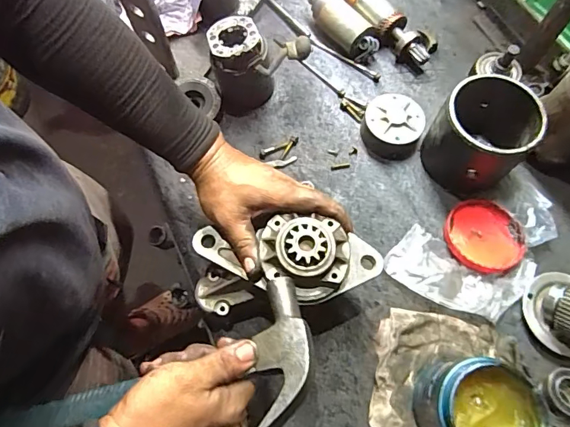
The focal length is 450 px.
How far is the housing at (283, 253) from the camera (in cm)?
46.5
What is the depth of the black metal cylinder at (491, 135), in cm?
55.9
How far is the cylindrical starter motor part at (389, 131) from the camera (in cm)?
60.9
